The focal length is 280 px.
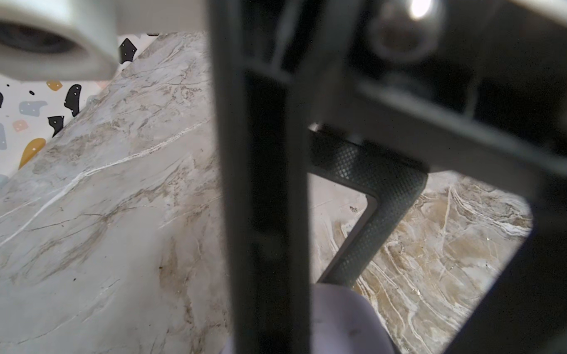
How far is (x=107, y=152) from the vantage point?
45.1 cm

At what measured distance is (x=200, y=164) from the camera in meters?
0.399

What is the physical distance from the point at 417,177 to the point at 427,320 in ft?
0.622

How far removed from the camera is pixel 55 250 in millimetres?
357

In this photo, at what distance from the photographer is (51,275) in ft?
1.101

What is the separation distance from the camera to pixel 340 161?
0.107 m

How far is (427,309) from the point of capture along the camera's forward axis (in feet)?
0.779

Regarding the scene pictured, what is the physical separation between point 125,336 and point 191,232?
109 mm

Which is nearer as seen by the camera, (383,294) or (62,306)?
(383,294)

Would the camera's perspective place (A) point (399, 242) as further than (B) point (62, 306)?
No

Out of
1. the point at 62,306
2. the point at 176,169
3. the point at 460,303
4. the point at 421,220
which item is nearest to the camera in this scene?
the point at 460,303

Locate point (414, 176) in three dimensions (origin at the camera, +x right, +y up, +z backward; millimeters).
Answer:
(52, 0, -105)

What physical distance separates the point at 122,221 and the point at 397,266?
0.328 m

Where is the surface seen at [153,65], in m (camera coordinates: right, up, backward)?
(-0.256, 0.206, -0.591)

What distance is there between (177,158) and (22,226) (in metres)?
0.206

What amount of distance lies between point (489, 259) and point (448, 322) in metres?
0.076

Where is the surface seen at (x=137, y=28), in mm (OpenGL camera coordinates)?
(-41, 40, -86)

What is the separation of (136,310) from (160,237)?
0.076 m

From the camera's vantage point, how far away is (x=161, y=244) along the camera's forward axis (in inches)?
13.09

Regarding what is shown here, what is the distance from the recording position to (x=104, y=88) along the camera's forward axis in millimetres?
596

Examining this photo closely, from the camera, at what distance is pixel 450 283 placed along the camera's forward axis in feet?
0.807

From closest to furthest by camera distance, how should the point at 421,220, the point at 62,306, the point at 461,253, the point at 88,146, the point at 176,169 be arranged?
the point at 461,253 → the point at 421,220 → the point at 62,306 → the point at 176,169 → the point at 88,146
